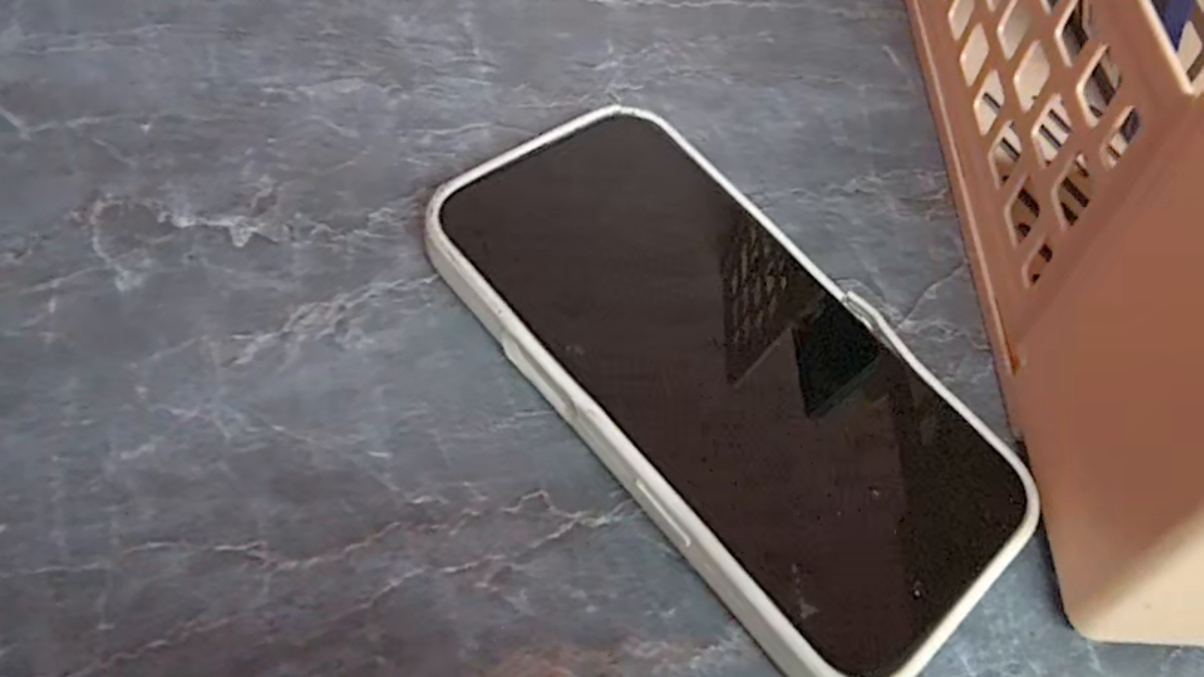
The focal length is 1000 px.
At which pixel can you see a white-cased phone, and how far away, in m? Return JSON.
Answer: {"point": [731, 405], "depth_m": 0.232}
